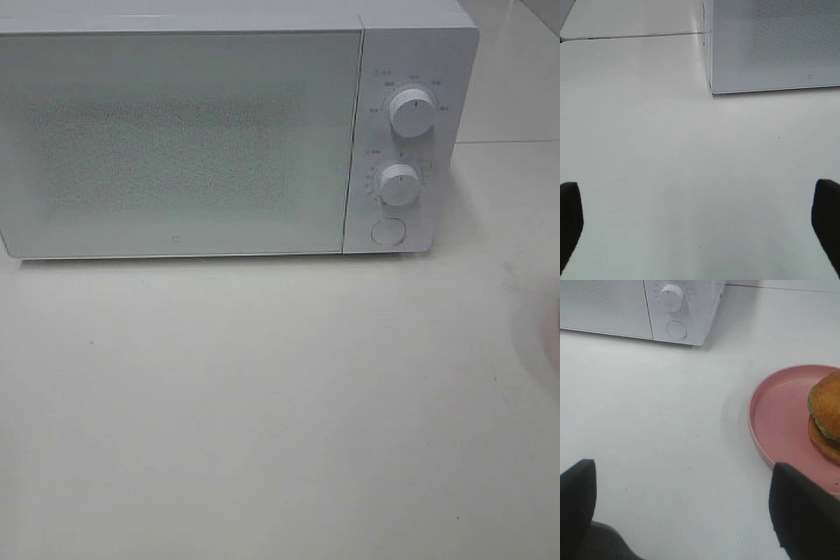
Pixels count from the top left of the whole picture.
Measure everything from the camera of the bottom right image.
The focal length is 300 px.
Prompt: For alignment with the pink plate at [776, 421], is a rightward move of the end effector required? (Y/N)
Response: Y

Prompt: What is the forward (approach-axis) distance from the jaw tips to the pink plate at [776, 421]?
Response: 28.4 centimeters

